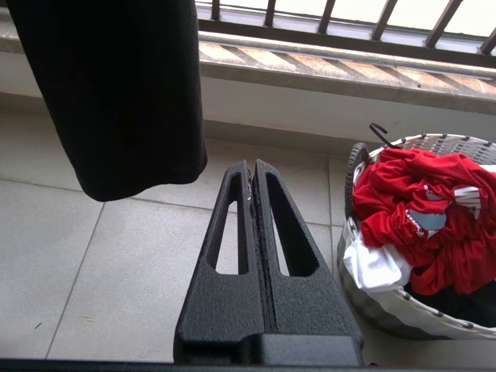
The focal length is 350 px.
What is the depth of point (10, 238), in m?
0.854
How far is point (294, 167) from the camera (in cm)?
100.3
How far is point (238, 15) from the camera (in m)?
0.820
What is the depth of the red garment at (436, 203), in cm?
48.1
